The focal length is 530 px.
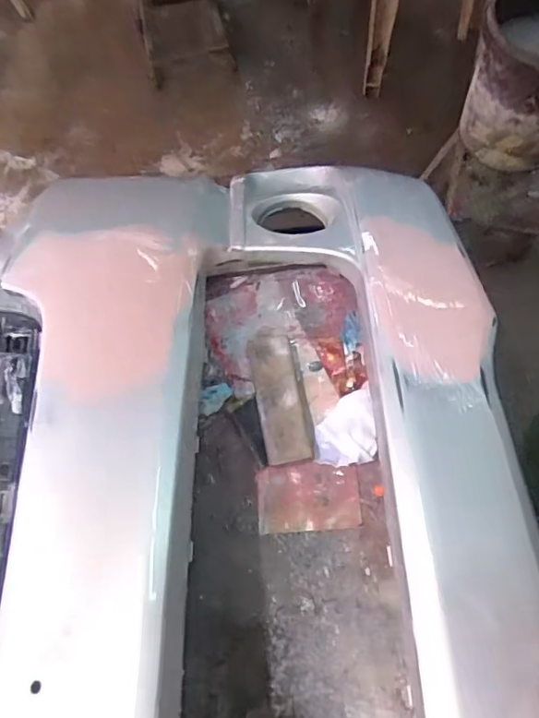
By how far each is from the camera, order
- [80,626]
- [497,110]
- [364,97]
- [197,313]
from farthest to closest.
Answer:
[364,97] > [497,110] > [197,313] > [80,626]

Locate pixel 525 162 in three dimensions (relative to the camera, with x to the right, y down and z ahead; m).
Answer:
(0.466, -0.357, 0.970)

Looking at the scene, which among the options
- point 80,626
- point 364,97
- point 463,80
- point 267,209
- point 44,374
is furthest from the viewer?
point 364,97

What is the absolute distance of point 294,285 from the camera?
0.631m

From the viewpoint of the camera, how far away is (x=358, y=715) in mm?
482

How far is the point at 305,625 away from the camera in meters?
0.508

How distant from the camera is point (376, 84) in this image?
1609 mm

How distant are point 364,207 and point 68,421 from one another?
0.434 metres

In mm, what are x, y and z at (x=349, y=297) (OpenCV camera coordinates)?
(93, -72, 621)

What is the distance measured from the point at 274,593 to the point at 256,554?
0.134 ft

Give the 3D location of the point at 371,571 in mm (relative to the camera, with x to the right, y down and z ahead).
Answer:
(100, 209, 522)

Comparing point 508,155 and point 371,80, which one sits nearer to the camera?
point 508,155

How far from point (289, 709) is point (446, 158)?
1.069 meters

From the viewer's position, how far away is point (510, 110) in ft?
2.828

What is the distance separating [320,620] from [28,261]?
467mm

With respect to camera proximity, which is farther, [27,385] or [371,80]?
[371,80]

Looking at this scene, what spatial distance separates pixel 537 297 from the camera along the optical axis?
1348mm

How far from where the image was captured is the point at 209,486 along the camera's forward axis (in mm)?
562

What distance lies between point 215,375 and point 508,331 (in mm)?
977

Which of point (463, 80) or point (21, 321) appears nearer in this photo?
point (21, 321)

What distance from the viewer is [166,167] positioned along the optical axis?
1637 millimetres

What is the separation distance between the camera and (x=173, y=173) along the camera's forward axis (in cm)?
163.8

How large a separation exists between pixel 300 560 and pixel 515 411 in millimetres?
911
